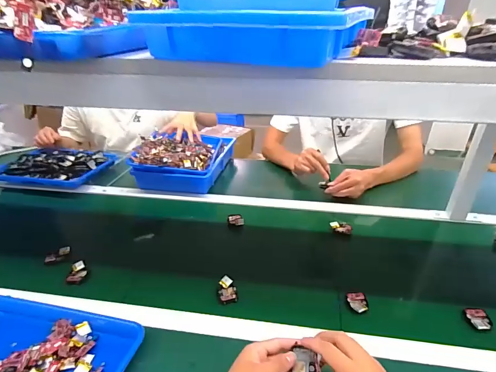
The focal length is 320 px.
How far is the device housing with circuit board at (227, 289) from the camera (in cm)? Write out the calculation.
Edge pixels: (227, 275), (227, 303)
Real span: about 5.6 cm
Span in the image = 303 - 275 = 28 px
Distance from the camera = focal length * real span / span in the image = 320 * 5.6 / 28 = 64.0 cm
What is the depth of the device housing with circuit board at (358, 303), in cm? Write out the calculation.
Edge pixels: (346, 303), (368, 303)
Real span: about 4.1 cm
Span in the image = 368 - 346 = 22 px
Distance from the camera = focal length * real span / span in the image = 320 * 4.1 / 22 = 59.6 cm
